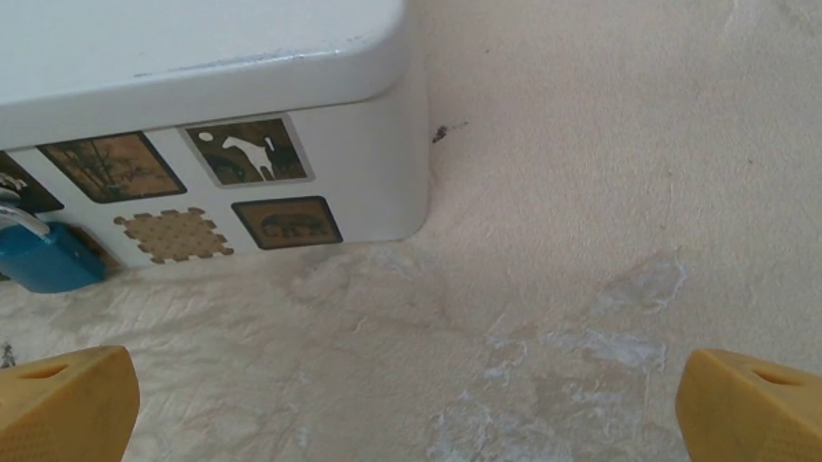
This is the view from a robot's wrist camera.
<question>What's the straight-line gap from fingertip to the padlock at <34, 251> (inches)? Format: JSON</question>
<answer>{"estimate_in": 4.9}</answer>
